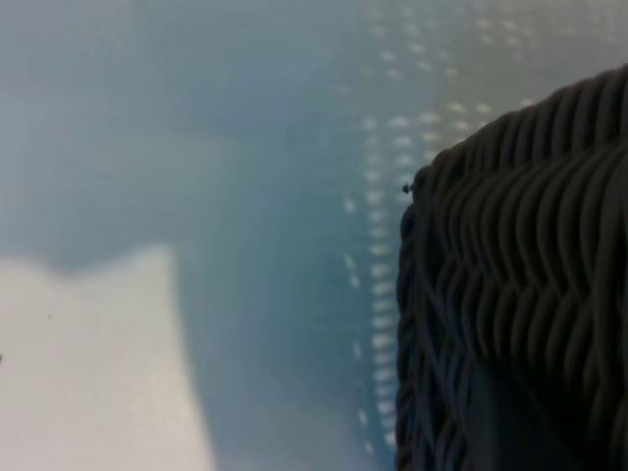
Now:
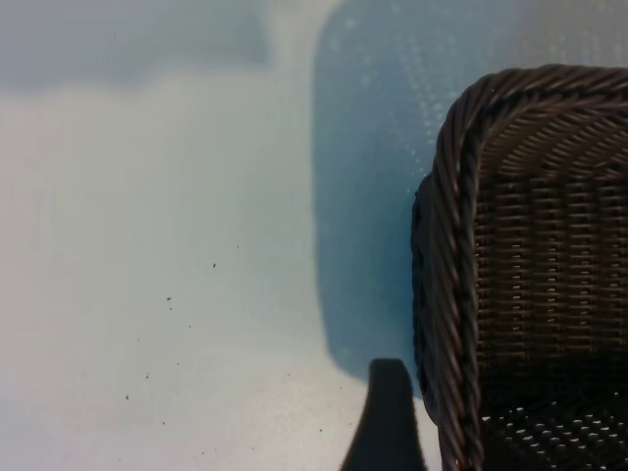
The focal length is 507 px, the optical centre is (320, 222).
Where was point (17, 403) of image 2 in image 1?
out of view
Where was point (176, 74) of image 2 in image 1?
out of view
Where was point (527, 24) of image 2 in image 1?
out of view
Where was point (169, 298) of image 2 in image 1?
out of view
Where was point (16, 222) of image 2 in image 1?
out of view
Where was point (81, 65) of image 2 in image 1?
out of view
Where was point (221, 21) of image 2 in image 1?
out of view
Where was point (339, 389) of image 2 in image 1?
out of view
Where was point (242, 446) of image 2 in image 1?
out of view
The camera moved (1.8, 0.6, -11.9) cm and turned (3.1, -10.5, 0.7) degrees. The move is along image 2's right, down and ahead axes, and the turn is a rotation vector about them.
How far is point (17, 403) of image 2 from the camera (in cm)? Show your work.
Match in image 1: out of view, so can't triangulate
Depth by eye ≈ 20.9 cm
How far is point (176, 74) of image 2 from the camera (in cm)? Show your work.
Match in image 1: out of view, so can't triangulate
Depth by eye ≈ 21.9 cm
